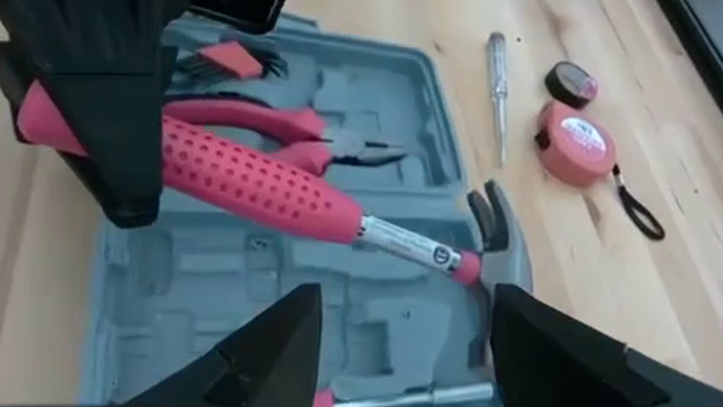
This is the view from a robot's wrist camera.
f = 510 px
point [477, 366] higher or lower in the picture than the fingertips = Lower.
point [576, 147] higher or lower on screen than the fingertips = Higher.
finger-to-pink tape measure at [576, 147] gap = 309 mm.
